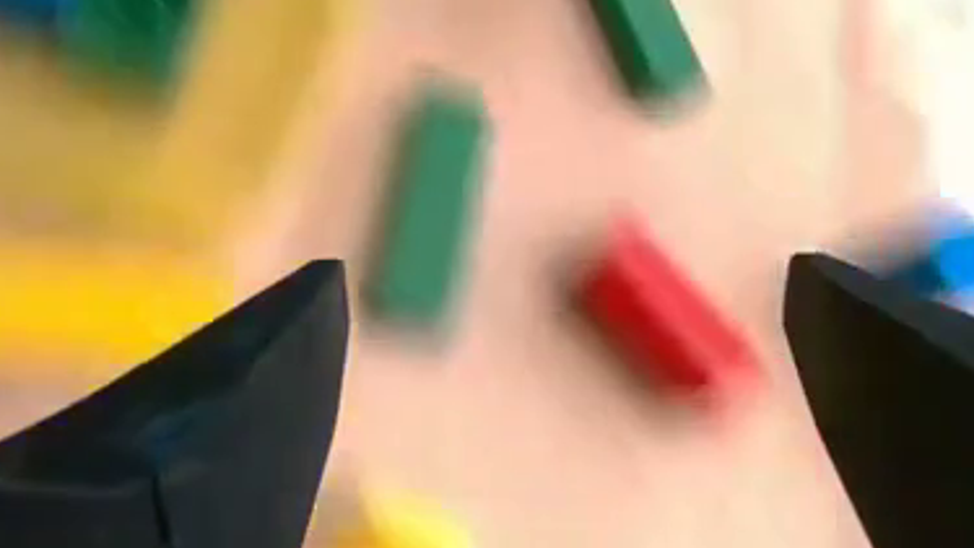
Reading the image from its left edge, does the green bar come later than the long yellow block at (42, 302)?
Yes

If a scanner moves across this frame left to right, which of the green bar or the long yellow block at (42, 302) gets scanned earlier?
The long yellow block

